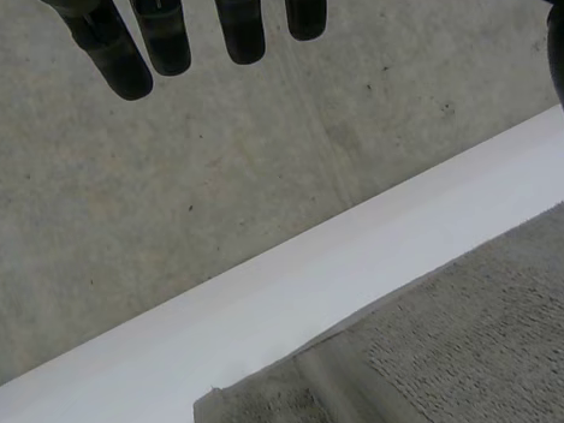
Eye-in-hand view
Which is farther out, the spot at pixel (486, 41) or the spot at pixel (5, 113)? spot at pixel (486, 41)
Which is farther out, the spot at pixel (535, 108) or the spot at pixel (229, 73)? spot at pixel (535, 108)
The spot at pixel (336, 114): less than 500 millimetres from camera? no
In this picture, how far from the camera is the spot at pixel (309, 120)? Answer in mm. 678
Give me the depth of the spot at pixel (128, 137). Answer in mm. 625
Between the spot at pixel (309, 120) and the spot at pixel (128, 137), how far is it? Answer in mm. 246
Judging from the image, how far is the spot at pixel (486, 41) from the spot at pixel (535, 108)? Answer in mm. 144
Please compute the straight-line distance between the spot at pixel (336, 114) and the spot at pixel (229, 73). Answer in mm. 161
